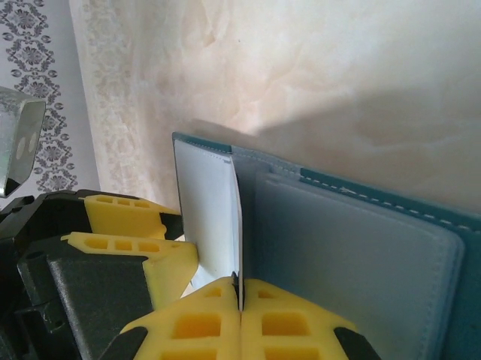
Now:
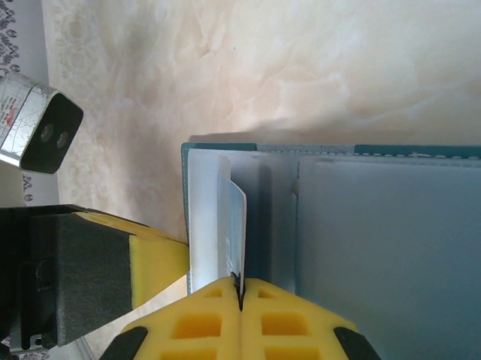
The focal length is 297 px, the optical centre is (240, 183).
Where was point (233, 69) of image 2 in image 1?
[238, 64]
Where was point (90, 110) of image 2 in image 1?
[113, 87]
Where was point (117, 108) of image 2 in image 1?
[135, 89]
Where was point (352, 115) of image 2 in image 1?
[363, 139]
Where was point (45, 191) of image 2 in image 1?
[85, 158]
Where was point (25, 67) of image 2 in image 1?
[55, 38]
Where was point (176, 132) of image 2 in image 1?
[189, 124]
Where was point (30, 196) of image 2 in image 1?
[72, 165]
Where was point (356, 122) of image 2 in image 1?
[367, 149]
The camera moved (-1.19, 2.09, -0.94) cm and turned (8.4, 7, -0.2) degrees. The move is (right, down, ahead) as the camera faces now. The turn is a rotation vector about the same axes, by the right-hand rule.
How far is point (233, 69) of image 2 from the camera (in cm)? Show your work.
In image 1: (238, 64)
Lens distortion: small
Corrected for the turn = (238, 64) rotated by (-8.4, -7, 0.2) degrees = (203, 111)
Shift in y = 111 - 69 = 42 px
Pixels from centre = 111 - 183 = -72 px
Depth = (focal length · move down - pixels from centre · move ahead) / shift = (297 · 2.09 - (-72) · (-0.94)) / 42 = (620.73 - 67.68) / 42 = 553.05 / 42 = 13.2 cm
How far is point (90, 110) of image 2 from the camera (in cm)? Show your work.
In image 1: (113, 87)
Lens distortion: small
Corrected for the turn = (113, 87) rotated by (-8.4, -7, 0.2) degrees = (73, 128)
Shift in y = 128 - 110 = 18 px
Pixels from centre = 128 - 183 = -55 px
Depth = (focal length · move down - pixels from centre · move ahead) / shift = (297 · 2.09 - (-55) · (-0.94)) / 18 = (620.73 - 51.7) / 18 = 569.03 / 18 = 31.6 cm
